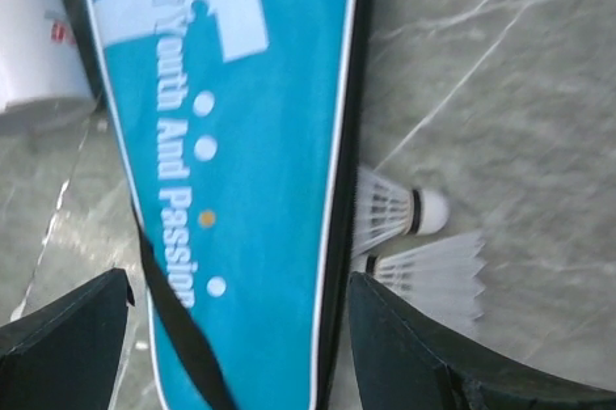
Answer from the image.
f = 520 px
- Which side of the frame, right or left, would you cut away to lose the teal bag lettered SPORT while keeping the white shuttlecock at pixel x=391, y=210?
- left
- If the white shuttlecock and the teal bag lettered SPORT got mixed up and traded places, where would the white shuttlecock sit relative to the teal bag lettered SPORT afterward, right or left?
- left
